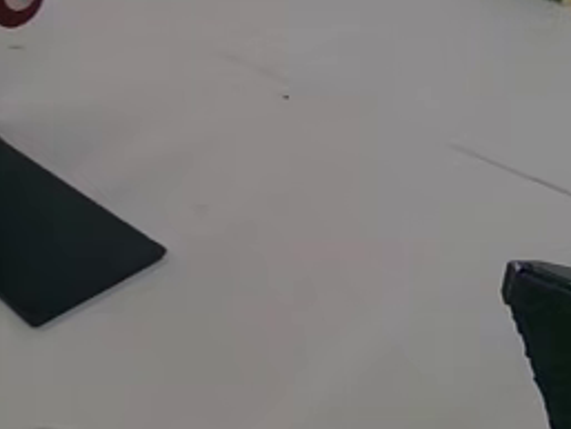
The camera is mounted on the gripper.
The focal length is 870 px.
Query: Along the viewing direction, how far away is the surface at x=16, y=241? Measure in millimetres. A rough figure will do. Don't use digits.
Result: two hundred seventy-three millimetres
Query: In this image, which is closer: the surface at x=96, y=190 or the surface at x=138, y=330?
Result: the surface at x=138, y=330
Query: camera to the surface at x=47, y=334 distance pls
Measure in millimetres. A rough figure will do. Don't use digits.
Result: two hundred forty-five millimetres
Query: whether the surface at x=118, y=216 is farther from the viewer than the surface at x=358, y=94
True or false?
Result: false
Query: Find the distance between the surface at x=194, y=112 and the camera. Measure in millimetres. A rough figure will do. Don't use digits.
Result: three hundred sixty-six millimetres
